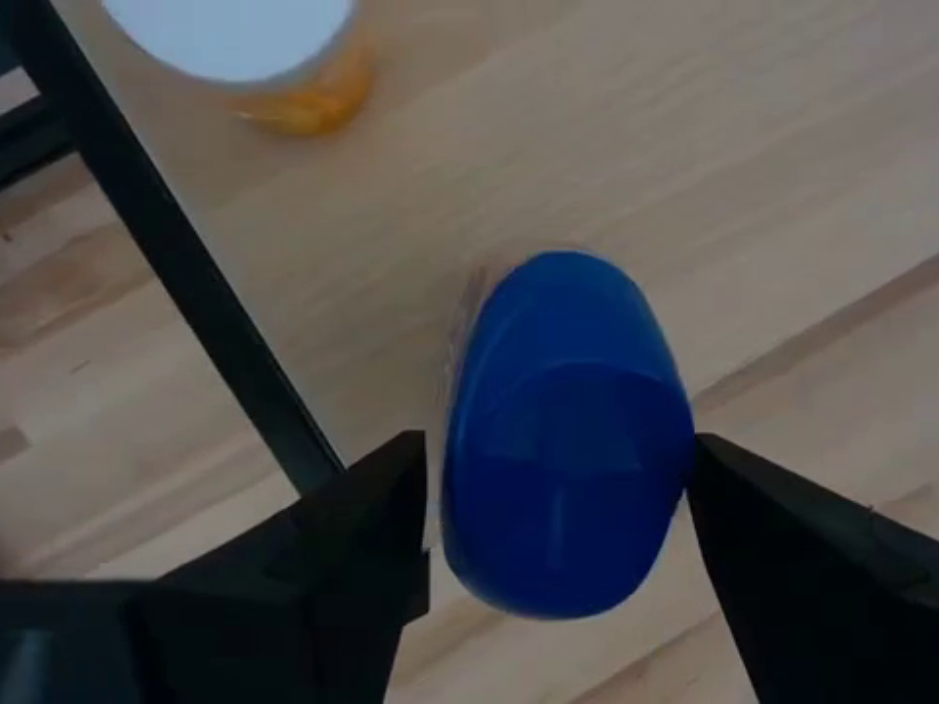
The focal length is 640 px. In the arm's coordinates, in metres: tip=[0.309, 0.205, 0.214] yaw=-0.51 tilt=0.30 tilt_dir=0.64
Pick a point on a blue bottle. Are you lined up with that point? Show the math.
Blue bottle: at (566, 431)
Going straight down, the gripper lands at: (569, 468)
Gap right in the image ≈ -0.003 m
Gap up in the image ≈ 0.009 m
Image right, in the arm's axes = (cos(yaw), sin(yaw)) = (cos(-0.51), sin(-0.51)) = (0.873, -0.488)
Image up, in the arm's axes = (-sin(yaw), cos(yaw)) = (0.488, 0.873)
Move = gap right × image right + gap up × image up = -0.003 × (0.873, -0.488) + 0.009 × (0.488, 0.873) = (0.002, 0.009) m
Target = tip + move = (0.309, 0.205) + (0.002, 0.009) = (0.311, 0.214) m
Distance to move = √(0.002² + 0.009²) = 0.009 m
Lined up (within 0.02 m)? 0.009 < 0.02, so yes
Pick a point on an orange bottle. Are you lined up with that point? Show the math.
Orange bottle: at (282, 55)
Going straight down, the gripper lands at: (569, 468)
Gap right in the image ≈ -0.047 m
Gap up in the image ≈ 0.069 m
Image right, in the arm's axes = (cos(yaw), sin(yaw)) = (cos(-0.51), sin(-0.51)) = (0.873, -0.488)
Image up, in the arm's axes = (-sin(yaw), cos(yaw)) = (0.488, 0.873)
Move = gap right × image right + gap up × image up = -0.047 × (0.873, -0.488) + 0.069 × (0.488, 0.873) = (-0.007, 0.083) m
Target = tip + move = (0.309, 0.205) + (-0.007, 0.083) = (0.302, 0.288) m
Distance to move = √((-0.007)² + 0.083²) = 0.083 m
Lined up (within 0.02 m)? 0.083 ≥ 0.02, so no
